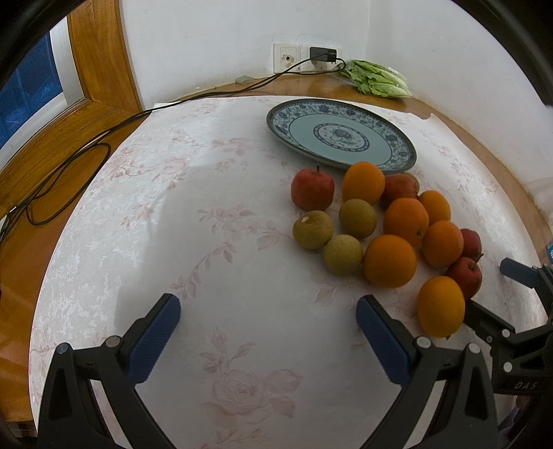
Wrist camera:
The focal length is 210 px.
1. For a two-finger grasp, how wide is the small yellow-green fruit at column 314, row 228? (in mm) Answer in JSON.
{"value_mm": 25}
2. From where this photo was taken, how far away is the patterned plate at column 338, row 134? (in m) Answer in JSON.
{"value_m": 0.217}
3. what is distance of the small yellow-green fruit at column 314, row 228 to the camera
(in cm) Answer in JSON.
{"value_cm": 12.0}
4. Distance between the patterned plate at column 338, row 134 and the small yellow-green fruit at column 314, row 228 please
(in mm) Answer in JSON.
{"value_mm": 160}
